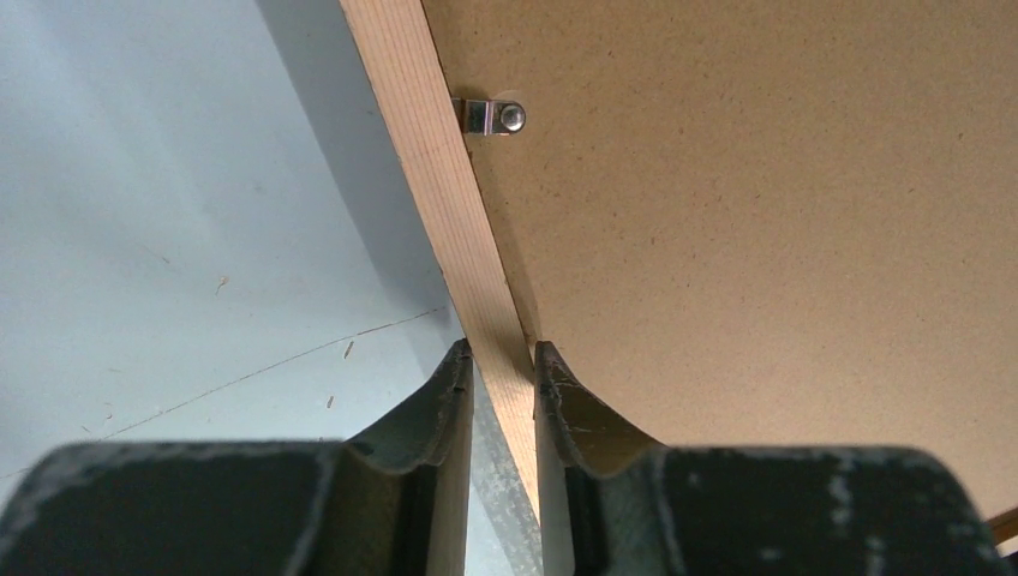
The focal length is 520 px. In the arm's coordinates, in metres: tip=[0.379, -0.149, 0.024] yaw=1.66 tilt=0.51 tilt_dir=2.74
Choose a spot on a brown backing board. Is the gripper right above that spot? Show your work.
Brown backing board: at (750, 185)
Spot straight below the gripper: (507, 354)
Offset right in the picture ≈ 0.075 m
Offset up in the picture ≈ 0.043 m
Picture right, in the arm's axes = (cos(yaw), sin(yaw)) = (cos(1.66), sin(1.66)) = (-0.089, 0.996)
Picture up, in the arm's axes = (-sin(yaw), cos(yaw)) = (-0.996, -0.089)
Move = offset right × picture right + offset up × picture up = 0.075 × (-0.089, 0.996) + 0.043 × (-0.996, -0.089) = (-0.050, 0.071) m
Goal = tip + move = (0.379, -0.149) + (-0.050, 0.071) = (0.329, -0.078) m
Distance to move = √((-0.050)² + 0.071²) = 0.087 m
Lined up (within 0.02 m)? 0.087 ≥ 0.02, so no
